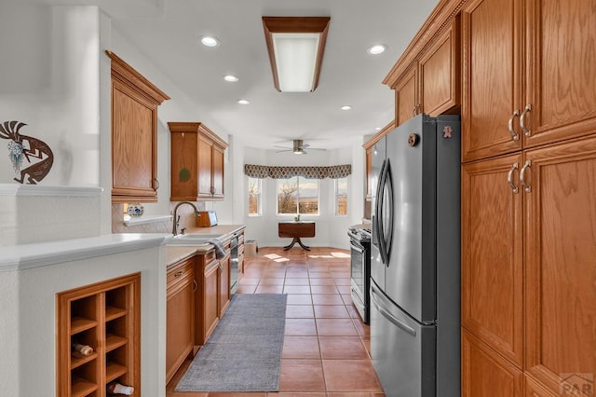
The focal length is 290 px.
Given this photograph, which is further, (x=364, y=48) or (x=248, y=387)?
(x=364, y=48)

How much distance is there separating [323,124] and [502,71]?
4.08 meters

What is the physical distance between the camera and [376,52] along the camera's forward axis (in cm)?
261

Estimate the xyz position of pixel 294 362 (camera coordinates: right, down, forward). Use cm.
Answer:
(-3, 131, 232)

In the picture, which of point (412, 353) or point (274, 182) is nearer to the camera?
point (412, 353)

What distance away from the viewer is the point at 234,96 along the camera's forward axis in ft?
12.2

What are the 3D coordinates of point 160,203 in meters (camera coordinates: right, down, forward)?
(-1.50, 0.06, 3.17)

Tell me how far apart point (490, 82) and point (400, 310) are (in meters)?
1.19

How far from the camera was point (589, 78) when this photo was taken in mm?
810

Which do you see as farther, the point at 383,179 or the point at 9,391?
the point at 383,179

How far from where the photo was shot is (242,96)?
3.71 meters

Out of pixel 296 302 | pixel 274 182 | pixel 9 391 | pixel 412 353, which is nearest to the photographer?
pixel 9 391

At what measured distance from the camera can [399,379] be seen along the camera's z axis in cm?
165

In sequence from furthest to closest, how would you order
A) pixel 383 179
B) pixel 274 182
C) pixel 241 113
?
pixel 274 182, pixel 241 113, pixel 383 179

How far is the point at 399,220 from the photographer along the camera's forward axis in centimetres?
162

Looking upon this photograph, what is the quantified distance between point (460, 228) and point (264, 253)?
5.69 m

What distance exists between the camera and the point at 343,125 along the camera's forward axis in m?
5.19

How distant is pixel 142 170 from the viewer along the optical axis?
2098mm

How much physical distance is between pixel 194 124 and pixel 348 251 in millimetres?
4844

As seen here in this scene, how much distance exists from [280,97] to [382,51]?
1.53 meters

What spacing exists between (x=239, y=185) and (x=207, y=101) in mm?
2776

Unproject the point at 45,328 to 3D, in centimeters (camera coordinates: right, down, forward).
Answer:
(-97, 50, 111)

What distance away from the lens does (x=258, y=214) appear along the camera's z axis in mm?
7508
